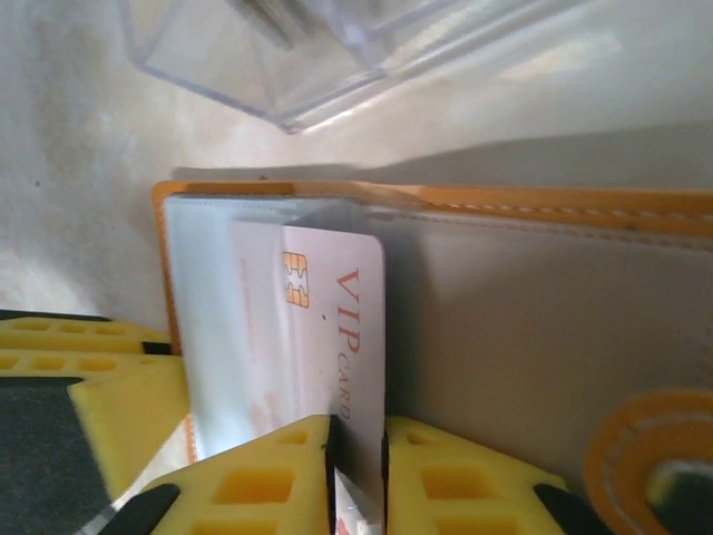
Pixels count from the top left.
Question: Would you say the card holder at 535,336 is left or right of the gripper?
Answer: right

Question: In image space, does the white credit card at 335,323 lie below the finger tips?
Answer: No.

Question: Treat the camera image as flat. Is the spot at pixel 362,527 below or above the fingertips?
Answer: Below.

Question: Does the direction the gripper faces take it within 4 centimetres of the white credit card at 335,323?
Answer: Yes.

